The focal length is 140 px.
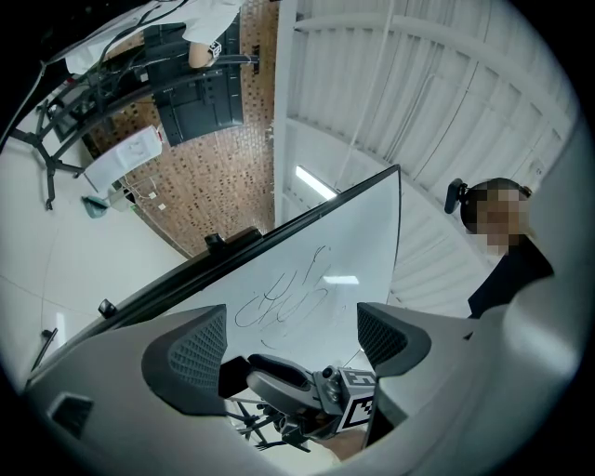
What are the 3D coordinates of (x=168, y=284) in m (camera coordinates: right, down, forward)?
(-0.157, 0.060, 0.132)

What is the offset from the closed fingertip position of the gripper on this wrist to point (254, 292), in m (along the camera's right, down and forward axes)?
(-0.076, 0.039, 0.102)

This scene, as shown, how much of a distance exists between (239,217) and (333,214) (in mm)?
2976

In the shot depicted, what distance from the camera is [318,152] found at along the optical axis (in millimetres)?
2058

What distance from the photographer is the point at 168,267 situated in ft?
6.626

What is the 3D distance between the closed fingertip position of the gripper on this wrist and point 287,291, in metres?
0.154

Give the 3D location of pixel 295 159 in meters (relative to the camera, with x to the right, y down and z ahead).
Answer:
(-0.020, -1.489, 2.550)

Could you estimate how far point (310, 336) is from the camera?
347mm

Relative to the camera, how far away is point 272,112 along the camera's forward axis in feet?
5.706

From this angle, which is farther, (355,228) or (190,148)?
(190,148)

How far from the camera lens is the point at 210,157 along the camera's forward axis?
1.670 metres

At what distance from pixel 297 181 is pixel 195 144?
81.43 inches

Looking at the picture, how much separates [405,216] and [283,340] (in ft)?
6.398

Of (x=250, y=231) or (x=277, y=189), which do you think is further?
(x=277, y=189)

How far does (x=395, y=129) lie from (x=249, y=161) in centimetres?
214.0

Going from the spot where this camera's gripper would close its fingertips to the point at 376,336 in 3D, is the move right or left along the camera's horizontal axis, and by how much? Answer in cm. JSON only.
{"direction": "right", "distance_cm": 3.5}

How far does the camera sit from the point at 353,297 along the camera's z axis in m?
0.436

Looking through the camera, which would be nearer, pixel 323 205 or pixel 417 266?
pixel 323 205

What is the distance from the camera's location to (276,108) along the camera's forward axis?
1.710 metres

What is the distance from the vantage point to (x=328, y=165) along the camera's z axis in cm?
203.5

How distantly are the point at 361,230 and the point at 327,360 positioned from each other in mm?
613

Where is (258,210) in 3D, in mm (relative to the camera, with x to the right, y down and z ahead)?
(-880, -585, 3220)

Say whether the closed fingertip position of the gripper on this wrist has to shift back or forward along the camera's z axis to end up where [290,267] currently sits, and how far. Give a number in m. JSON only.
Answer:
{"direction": "forward", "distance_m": 0.132}

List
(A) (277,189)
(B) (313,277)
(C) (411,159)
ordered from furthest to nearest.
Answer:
(A) (277,189), (C) (411,159), (B) (313,277)

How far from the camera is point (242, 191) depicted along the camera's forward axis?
2.522 m

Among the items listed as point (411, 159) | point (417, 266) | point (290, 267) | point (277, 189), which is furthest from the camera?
point (277, 189)

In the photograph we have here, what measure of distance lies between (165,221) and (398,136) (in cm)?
333.6
